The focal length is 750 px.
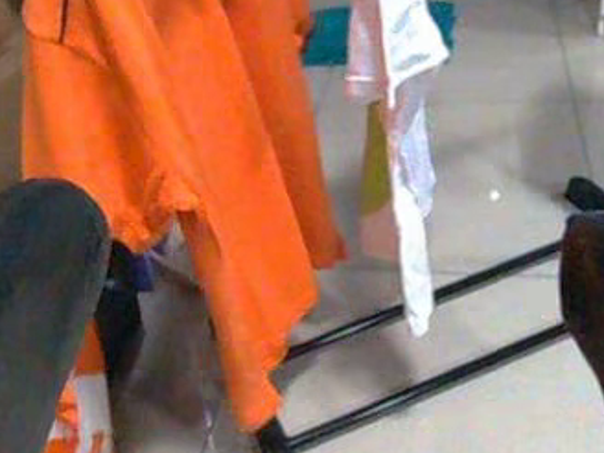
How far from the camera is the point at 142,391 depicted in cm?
108.2

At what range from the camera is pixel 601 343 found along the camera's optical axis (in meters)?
0.095

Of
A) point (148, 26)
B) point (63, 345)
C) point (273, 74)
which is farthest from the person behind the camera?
point (273, 74)

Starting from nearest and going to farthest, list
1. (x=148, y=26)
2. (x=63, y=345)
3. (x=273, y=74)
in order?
(x=63, y=345) < (x=148, y=26) < (x=273, y=74)

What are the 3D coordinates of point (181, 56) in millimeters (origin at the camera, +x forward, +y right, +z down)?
(664, -109, -154)

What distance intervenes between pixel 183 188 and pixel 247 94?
19.4 cm

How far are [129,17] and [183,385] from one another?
652 millimetres

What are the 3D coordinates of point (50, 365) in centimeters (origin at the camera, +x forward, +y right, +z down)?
(8.3, -2.8, 1.5)

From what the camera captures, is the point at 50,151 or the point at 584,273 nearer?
the point at 584,273

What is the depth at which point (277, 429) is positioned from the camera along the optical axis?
3.108 ft

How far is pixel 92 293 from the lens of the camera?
99 millimetres

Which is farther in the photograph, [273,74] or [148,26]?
[273,74]

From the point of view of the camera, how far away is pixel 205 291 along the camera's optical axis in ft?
2.300

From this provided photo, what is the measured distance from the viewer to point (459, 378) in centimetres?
100.1

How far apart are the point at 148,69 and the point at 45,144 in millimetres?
102

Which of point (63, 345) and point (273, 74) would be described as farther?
point (273, 74)

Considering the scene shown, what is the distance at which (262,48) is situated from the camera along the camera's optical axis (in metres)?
0.772

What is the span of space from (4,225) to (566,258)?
0.071m

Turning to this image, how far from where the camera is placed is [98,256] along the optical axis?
0.100m

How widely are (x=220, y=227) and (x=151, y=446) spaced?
17.14 inches

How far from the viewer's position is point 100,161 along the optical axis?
1.973 feet

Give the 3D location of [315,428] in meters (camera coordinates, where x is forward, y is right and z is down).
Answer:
(0.963, 0.016, 0.250)

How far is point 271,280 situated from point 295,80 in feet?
0.750
